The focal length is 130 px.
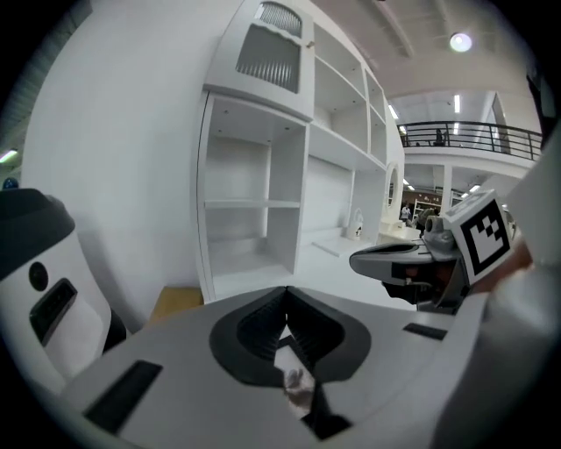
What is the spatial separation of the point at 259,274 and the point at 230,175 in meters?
0.393

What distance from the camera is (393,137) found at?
1.274 m

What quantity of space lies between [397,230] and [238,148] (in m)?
1.847

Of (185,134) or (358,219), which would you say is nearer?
(185,134)

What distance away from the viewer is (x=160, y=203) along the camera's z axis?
14.98 inches

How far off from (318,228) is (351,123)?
0.648 metres

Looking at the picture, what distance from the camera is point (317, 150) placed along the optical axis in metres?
0.565

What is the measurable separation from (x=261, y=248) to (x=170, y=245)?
0.388 meters

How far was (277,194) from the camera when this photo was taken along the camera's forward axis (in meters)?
0.495

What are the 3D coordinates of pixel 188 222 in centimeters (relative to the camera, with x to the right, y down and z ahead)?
(-36.1, -0.8, 44.3)

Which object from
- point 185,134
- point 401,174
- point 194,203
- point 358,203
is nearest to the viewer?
point 194,203

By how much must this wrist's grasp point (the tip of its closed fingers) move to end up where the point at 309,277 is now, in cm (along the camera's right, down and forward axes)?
(8.7, 13.9, 34.1)

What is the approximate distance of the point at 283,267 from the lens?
48.3 cm

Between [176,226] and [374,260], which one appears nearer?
[374,260]

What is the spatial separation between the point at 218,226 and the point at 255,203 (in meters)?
0.279

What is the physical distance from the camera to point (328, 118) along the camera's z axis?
64.8cm

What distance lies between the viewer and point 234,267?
0.454 m

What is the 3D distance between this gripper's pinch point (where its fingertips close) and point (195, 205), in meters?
0.250

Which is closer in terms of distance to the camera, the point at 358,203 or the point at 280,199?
the point at 280,199

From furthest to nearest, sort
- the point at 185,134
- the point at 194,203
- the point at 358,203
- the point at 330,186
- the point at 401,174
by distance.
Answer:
the point at 401,174 → the point at 358,203 → the point at 330,186 → the point at 185,134 → the point at 194,203

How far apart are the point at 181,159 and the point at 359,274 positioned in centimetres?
81.2

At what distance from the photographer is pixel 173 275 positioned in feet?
1.452

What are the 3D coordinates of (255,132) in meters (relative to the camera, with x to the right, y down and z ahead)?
(-0.095, -0.313, 0.393)

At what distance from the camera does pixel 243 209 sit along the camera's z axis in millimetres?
545

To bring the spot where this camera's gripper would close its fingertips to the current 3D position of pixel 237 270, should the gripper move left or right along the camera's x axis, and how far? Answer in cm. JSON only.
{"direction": "left", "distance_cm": 16.7}

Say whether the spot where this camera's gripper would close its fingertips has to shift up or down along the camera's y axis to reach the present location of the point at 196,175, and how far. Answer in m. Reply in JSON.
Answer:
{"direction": "up", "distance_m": 0.152}

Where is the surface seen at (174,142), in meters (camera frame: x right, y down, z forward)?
(-0.395, -0.298, 0.354)
